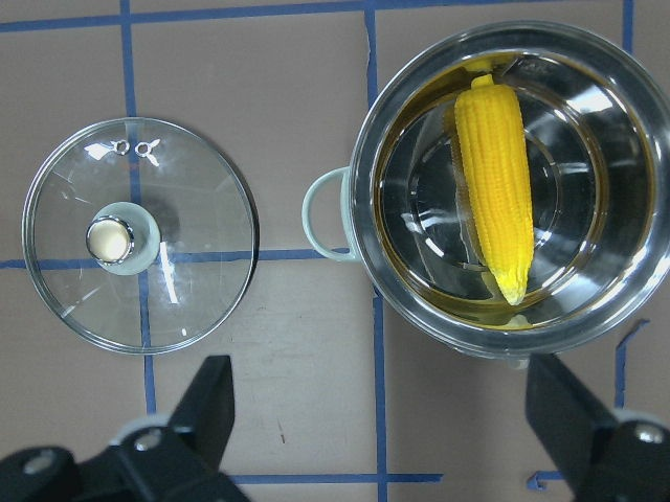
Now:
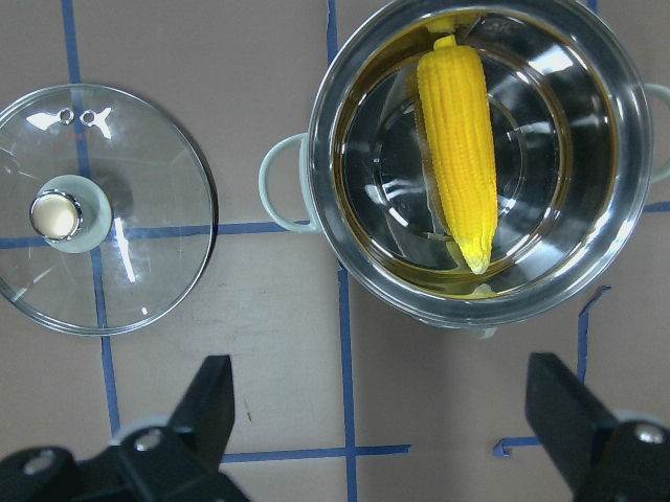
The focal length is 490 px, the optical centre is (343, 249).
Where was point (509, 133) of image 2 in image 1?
[545, 167]
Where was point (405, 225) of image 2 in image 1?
[441, 255]
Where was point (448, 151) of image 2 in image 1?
[485, 184]
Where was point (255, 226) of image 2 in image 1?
[295, 253]
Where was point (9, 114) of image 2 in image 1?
[70, 145]
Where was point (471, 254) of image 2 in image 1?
[507, 285]
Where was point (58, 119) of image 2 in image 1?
[113, 150]
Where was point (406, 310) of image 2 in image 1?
[441, 338]
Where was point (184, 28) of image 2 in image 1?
[233, 66]
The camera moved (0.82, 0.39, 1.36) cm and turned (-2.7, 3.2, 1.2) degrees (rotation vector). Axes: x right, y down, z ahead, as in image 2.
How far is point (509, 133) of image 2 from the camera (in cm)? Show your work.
Match in image 1: (545, 167)
Lens distortion: small
Corrected for the turn = (545, 167) rotated by (2.7, -3.2, -1.2) degrees = (513, 141)
Shift in y = 141 - 133 = 8 px, too small to triangulate
Depth by eye ≈ 42.7 cm
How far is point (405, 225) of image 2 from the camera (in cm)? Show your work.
Match in image 1: (441, 255)
Lens distortion: small
Corrected for the turn = (441, 255) rotated by (2.7, -3.2, -1.2) degrees = (413, 230)
Shift in x = 413 - 405 = 8 px, too small to triangulate
Depth by eye ≈ 43.7 cm
